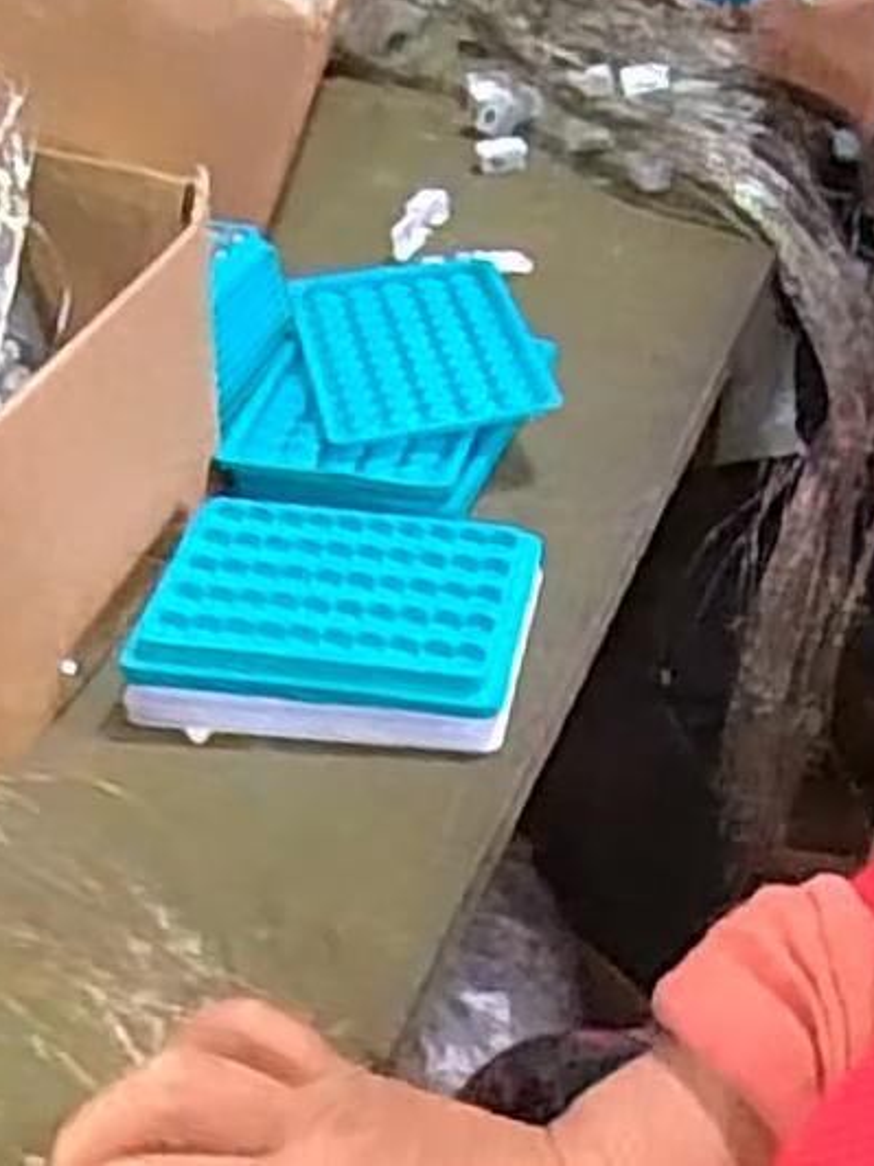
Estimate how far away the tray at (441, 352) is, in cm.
70.0
